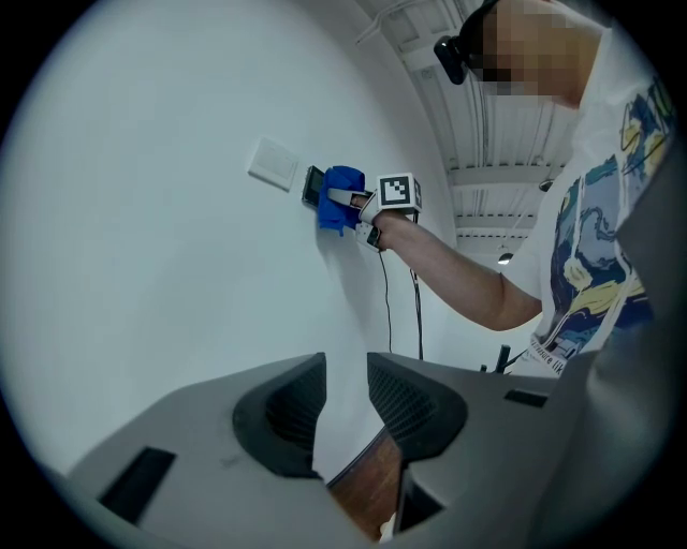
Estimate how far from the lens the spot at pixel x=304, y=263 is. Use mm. 335 millimeters.
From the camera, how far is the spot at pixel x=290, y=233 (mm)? 306 millimeters.
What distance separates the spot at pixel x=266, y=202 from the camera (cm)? 26 centimeters.
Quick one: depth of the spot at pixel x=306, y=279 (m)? 0.34 meters.
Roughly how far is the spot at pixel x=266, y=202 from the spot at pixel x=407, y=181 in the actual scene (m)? 0.25 meters.
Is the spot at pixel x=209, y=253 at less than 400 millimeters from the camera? Yes.
